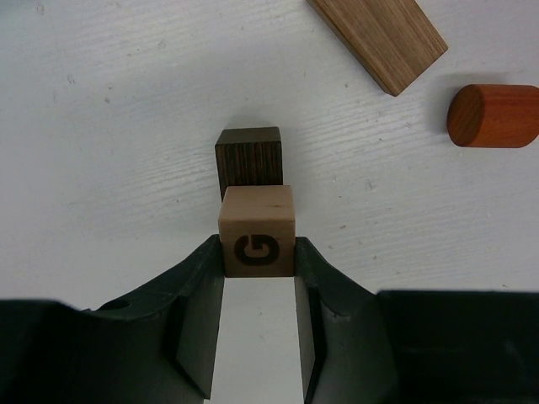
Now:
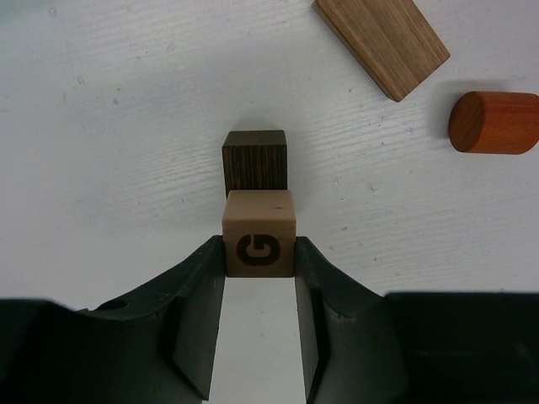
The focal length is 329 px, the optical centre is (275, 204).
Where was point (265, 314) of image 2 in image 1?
[264, 315]
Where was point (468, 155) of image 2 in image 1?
[468, 149]
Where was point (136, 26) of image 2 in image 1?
[126, 23]
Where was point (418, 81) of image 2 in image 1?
[415, 74]
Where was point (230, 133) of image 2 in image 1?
[223, 131]
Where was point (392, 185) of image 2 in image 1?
[390, 182]
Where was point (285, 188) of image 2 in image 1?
[281, 185]
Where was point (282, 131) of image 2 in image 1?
[276, 128]
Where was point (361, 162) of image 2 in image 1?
[359, 158]
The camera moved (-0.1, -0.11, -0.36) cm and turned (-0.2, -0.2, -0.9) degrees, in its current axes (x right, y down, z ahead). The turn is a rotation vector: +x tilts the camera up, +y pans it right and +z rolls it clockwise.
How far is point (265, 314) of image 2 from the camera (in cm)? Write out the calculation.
Same point in image 1: (264, 315)
Lens distortion: small
Without the rotation = (264, 315) rotated by (0.2, 0.2, 0.9) degrees = (263, 314)
Parallax in x = 263 - 265 = -2 px, too small to triangulate
Estimated depth ≈ 22.9 cm
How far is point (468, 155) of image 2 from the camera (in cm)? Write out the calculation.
Same point in image 1: (468, 149)
Lens distortion: small
Without the rotation = (468, 149) rotated by (0.2, 0.2, 0.9) degrees = (471, 151)
Parallax in y = 151 - 155 = -4 px, too small to triangulate
Estimated depth ≈ 18.1 cm
